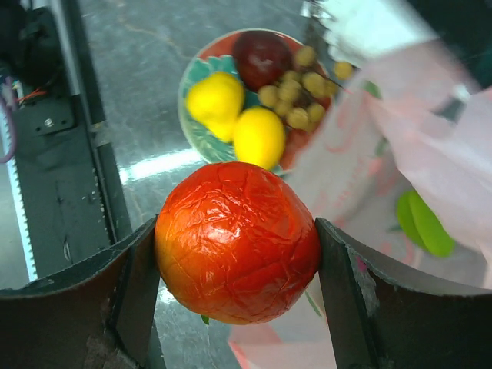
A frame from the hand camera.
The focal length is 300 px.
- Which direction should the red-yellow apple be pushed, toward the camera or away from the camera, so it ends up the same distance from the lens as the plum?
= away from the camera
- When handing tools across in bottom-to-top image order, which of the red-yellow apple or the plum passes over last?
= the plum
- Adding atmospheric haze in post, where far objects fade toward gray, which of the red-yellow apple or the plum would fade more toward gray?
= the plum
